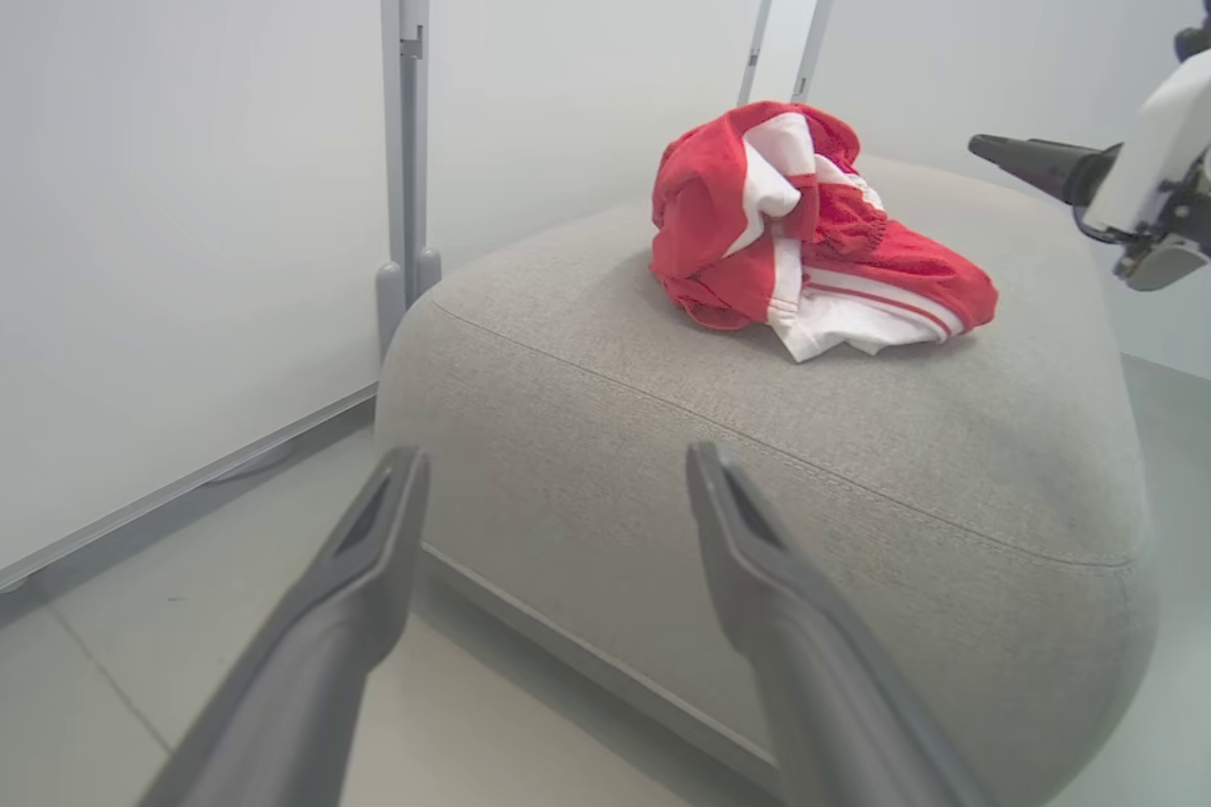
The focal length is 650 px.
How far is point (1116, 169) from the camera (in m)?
0.289
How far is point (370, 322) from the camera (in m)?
0.857
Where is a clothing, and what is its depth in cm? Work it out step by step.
Pixel: (784, 253)
Edge pixels: (687, 134), (883, 345)
Apparent size = √((883 - 687)² + (345 - 134)²) = 288 px
Actual size ≈ 19.1 cm
Distance = focal length × actual size / apparent size = 650 × 19.1 / 288 = 43.1 cm
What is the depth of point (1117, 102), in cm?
113.6
